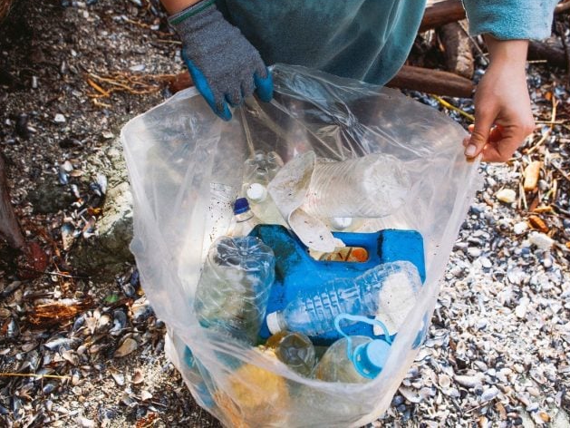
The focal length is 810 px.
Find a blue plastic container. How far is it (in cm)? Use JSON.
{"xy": [323, 272], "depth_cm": 117.1}
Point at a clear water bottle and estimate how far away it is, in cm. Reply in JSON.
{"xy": [350, 299], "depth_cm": 115.5}
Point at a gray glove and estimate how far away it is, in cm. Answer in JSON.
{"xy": [220, 58], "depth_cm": 105.1}
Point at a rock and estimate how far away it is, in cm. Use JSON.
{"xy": [110, 227], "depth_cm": 137.2}
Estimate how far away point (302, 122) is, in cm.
125.7
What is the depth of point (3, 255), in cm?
133.8
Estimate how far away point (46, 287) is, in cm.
134.8
